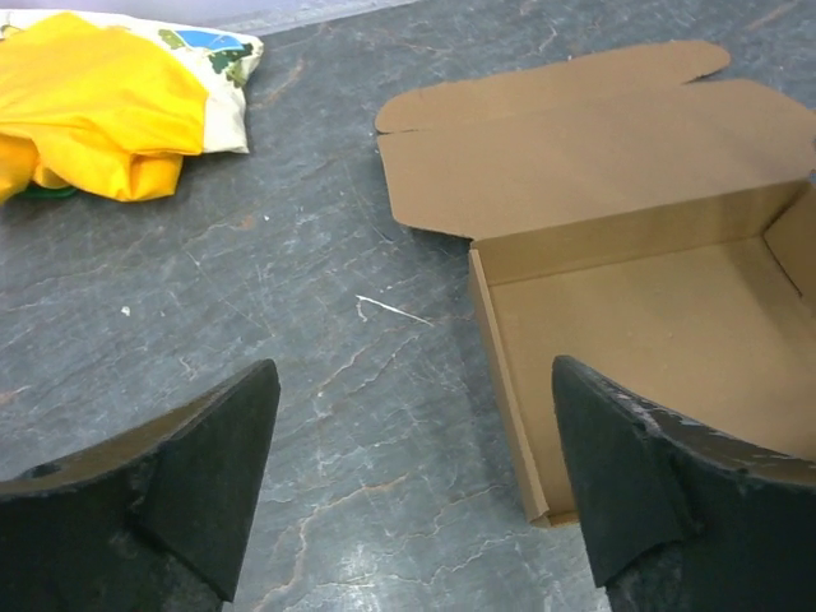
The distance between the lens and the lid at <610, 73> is 0.51 m.
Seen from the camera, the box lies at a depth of 0.37 m.
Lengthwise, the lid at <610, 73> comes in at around 0.37 m.
